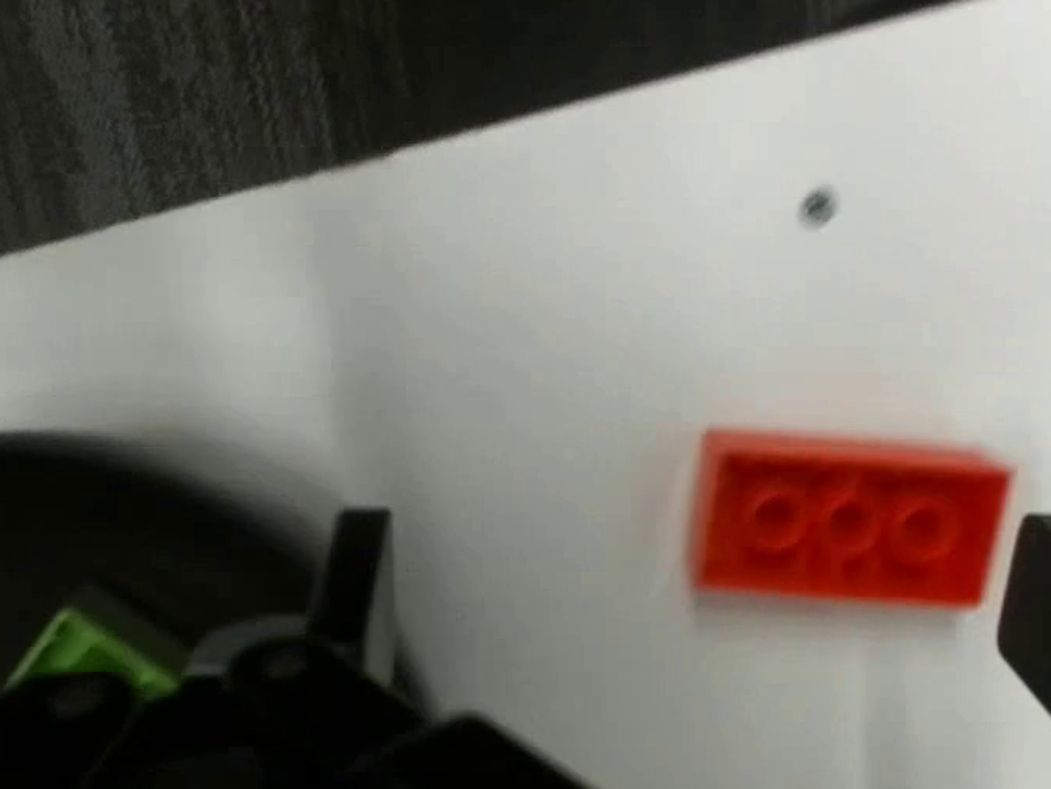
### Do you know how wide the red-orange brick at 850,524 is, in centimetres? Just the number.
3.7

### I'm curious how long the red-orange brick at 850,524 is. Answer in centimetres. Just the number.
6.8

### How far back from the lens is the red-orange brick at 850,524, in centimetres? Just the number.
25.9

